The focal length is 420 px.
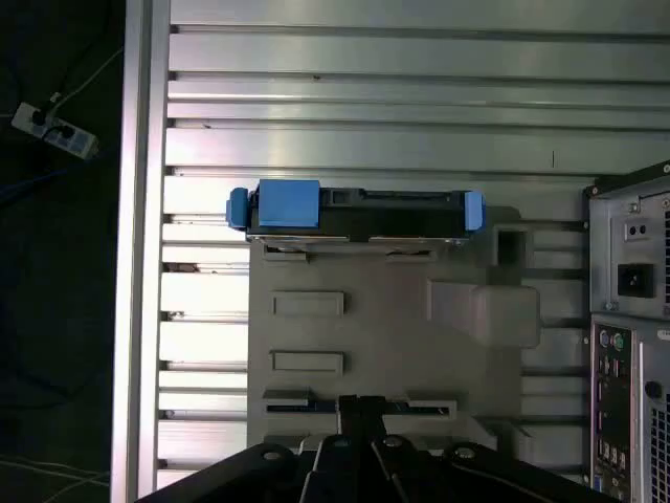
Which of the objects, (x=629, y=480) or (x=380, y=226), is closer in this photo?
(x=380, y=226)

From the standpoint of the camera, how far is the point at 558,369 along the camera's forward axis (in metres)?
0.334

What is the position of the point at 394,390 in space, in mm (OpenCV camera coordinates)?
(48, 105, 324)

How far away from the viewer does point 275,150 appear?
1.112ft

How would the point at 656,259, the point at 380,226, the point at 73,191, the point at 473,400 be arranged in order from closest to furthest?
the point at 380,226, the point at 656,259, the point at 473,400, the point at 73,191

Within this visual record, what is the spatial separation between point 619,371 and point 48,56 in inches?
57.66

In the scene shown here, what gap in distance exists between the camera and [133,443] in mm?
331

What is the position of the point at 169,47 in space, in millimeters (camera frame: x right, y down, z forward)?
(-135, -172, 341)

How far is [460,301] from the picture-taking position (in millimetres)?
232

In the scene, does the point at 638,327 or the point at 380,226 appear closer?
the point at 380,226

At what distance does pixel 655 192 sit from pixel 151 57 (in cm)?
39.4

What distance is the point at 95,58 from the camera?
1151mm

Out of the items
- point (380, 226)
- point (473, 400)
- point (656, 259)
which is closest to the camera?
point (380, 226)

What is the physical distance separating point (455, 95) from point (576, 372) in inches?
9.68

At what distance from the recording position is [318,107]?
0.340 meters

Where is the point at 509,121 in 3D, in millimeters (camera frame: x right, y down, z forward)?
(145, -111, 338)

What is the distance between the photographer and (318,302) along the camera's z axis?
31.8cm

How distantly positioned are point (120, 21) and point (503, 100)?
122.1 centimetres

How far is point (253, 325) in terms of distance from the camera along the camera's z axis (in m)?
0.325

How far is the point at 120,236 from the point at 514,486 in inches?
12.96

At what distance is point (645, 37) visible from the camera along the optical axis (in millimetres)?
343

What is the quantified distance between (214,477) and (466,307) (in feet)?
0.516

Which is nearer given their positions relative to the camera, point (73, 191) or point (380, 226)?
point (380, 226)
